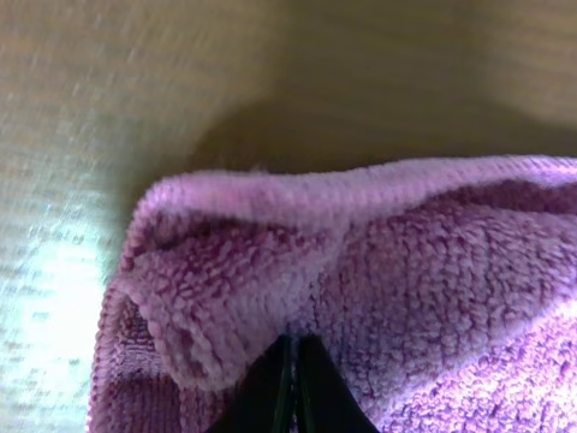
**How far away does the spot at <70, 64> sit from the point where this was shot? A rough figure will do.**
8cm.

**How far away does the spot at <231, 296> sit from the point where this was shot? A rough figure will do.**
8cm.

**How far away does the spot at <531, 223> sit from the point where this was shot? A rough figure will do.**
10cm.

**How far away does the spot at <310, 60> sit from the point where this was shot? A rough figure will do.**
8cm.

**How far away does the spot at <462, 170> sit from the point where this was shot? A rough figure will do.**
9cm.

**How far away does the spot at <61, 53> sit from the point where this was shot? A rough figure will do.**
8cm.

